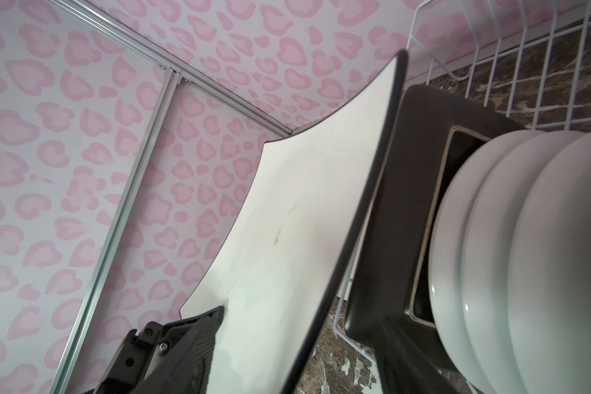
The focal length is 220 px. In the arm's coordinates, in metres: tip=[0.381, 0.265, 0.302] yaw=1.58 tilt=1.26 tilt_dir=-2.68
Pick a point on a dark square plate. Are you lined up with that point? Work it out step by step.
Dark square plate: at (406, 208)
Going straight down, the gripper lands at: (424, 335)
Gap right in the picture ≈ 0.024 m (as if seen from straight overhead; perspective puts the point's pixel left of the landing spot)
Gap up in the picture ≈ 0.075 m
Picture right, in the arm's axes = (cos(yaw), sin(yaw)) = (cos(1.58), sin(1.58)) = (-0.009, 1.000)
Picture up, in the arm's axes = (-sin(yaw), cos(yaw)) = (-1.000, -0.009)
Move = gap right · picture right + gap up · picture up = 0.024 · (-0.009, 1.000) + 0.075 · (-1.000, -0.009) = (-0.075, 0.023) m
Goal = tip + move = (0.381, 0.265) + (-0.075, 0.023) = (0.306, 0.288) m
Distance to move = √((-0.075)² + 0.023²) = 0.078 m
Lined up (within 0.02 m)? 0.078 ≥ 0.02, so no
